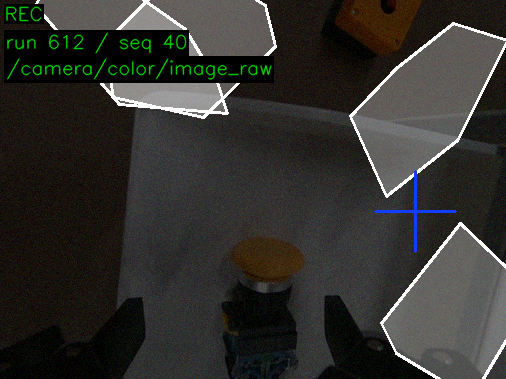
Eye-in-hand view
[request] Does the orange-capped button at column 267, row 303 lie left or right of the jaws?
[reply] right
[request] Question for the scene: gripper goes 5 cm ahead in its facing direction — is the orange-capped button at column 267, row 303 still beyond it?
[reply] no
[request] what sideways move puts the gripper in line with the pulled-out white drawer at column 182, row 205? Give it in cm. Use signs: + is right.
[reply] -3.0
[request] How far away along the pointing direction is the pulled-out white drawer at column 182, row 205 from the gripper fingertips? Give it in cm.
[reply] 1.7
